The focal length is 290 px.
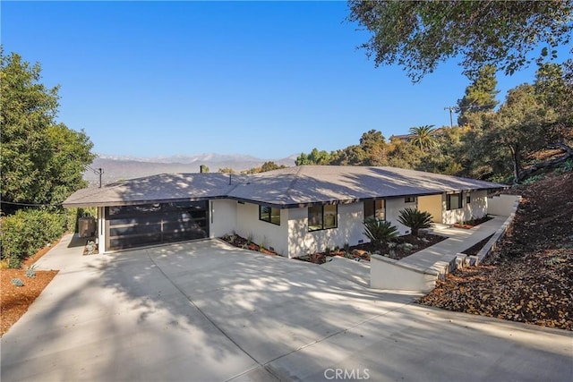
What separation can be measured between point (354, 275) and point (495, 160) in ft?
75.2

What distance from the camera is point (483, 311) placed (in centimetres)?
483

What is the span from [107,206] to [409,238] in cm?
1211

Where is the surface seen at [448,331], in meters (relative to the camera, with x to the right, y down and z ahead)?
(2.42, 2.09, 4.29)

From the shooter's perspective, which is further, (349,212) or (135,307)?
(349,212)

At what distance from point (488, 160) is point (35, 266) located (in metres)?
29.3

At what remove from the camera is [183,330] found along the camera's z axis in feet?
16.4

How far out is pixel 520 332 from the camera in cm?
397

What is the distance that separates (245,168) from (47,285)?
53.1m

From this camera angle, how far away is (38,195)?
1484 centimetres

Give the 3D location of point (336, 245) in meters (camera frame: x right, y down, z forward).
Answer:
(1.96, 2.16, 11.36)

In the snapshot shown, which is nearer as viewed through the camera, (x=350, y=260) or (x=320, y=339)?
(x=320, y=339)

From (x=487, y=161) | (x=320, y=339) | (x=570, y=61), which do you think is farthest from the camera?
(x=487, y=161)

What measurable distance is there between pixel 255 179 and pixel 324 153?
43959 millimetres

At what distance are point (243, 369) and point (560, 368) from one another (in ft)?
11.8

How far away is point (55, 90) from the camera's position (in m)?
14.8

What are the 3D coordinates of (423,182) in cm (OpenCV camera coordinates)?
(726, -43, 1531)

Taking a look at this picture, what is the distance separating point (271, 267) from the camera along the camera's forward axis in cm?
906

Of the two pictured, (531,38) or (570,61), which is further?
(570,61)

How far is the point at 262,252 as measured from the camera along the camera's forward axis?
11.1 metres

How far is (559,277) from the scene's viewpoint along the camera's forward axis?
5.03 meters

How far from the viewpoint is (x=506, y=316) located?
4523 mm

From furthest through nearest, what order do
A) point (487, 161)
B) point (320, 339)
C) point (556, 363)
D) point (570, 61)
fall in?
point (487, 161), point (570, 61), point (320, 339), point (556, 363)
